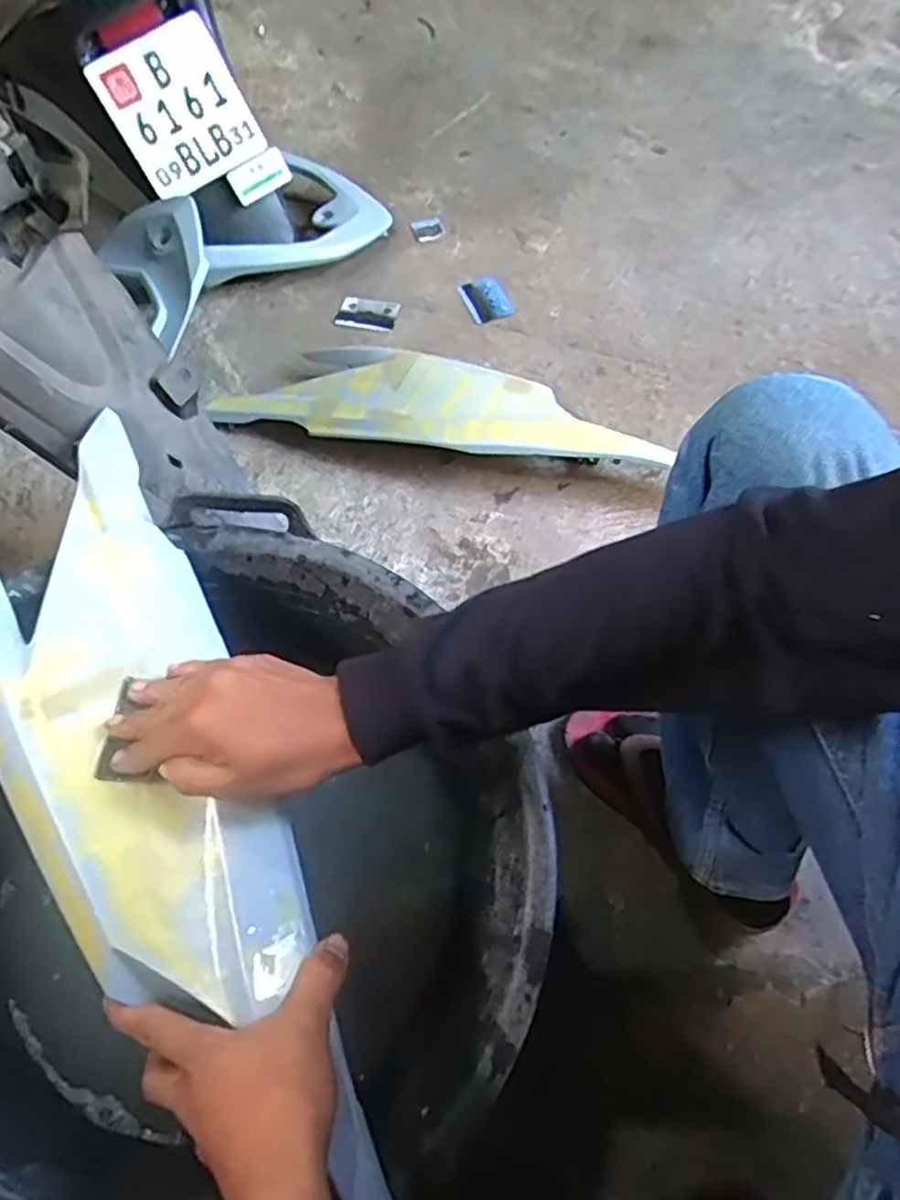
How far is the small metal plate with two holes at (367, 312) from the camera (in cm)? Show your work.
Opposite edges: (337, 310), (397, 320)
Actual size ≈ 9.0 cm
Size in pixels = sqrt((397 - 337)^2 + (320 - 310)^2) = 61 px
Focal length ≈ 710 px
Distance from the camera = focal length * actual size / size in pixels = 710 * 9.0 / 61 = 104.8 cm
